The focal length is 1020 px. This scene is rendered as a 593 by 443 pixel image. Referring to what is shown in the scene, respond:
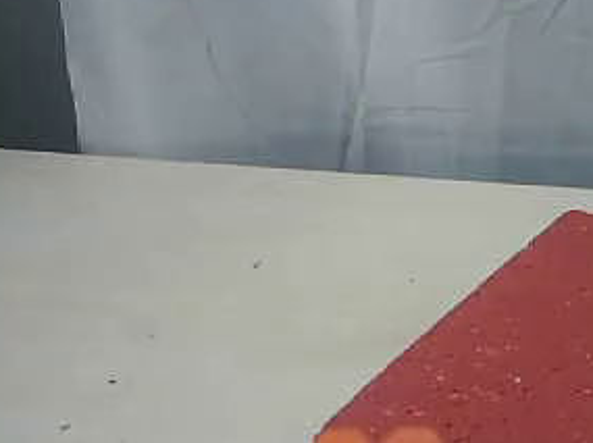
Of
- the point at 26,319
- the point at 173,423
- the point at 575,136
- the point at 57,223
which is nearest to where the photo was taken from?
the point at 173,423

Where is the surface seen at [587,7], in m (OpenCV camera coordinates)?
(0.201, -0.148, 0.698)

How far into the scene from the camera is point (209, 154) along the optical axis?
79.4cm

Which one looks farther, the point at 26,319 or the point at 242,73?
the point at 242,73

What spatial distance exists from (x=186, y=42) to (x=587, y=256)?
1.236 ft

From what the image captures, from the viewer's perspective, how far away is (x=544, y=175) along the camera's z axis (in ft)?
2.48

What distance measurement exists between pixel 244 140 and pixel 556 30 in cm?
24.4

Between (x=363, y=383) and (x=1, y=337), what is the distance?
186mm

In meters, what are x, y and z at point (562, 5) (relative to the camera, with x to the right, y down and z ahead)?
(0.184, -0.149, 0.700)

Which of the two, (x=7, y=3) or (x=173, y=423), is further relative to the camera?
(x=7, y=3)

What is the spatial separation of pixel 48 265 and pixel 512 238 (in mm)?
275

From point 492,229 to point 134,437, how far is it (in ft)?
0.91

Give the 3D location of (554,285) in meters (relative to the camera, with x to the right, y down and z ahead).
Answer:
(0.119, 0.030, 0.466)

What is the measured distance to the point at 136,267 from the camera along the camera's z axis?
1.944ft

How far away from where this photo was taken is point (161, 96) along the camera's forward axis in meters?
0.78

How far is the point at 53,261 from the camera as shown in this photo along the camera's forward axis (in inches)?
23.68

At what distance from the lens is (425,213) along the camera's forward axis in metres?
0.65

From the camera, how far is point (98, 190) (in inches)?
27.21

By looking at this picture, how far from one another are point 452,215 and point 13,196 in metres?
0.28

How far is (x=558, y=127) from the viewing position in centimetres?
73.7

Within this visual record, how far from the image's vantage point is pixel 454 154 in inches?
29.90

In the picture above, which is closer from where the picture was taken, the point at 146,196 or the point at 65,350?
the point at 65,350

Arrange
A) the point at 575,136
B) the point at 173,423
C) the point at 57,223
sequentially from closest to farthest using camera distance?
the point at 173,423 → the point at 57,223 → the point at 575,136
